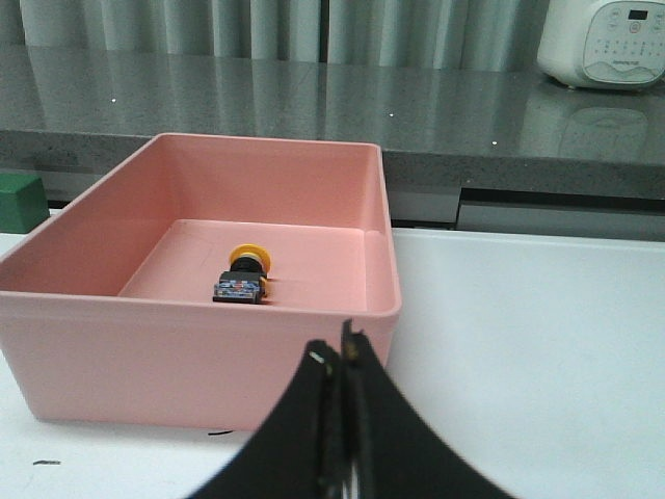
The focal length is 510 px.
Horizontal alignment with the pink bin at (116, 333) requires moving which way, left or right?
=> left
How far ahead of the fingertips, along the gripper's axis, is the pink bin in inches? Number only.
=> 5.9
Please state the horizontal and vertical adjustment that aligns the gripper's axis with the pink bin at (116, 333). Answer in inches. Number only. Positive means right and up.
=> [-4.8, -3.1]
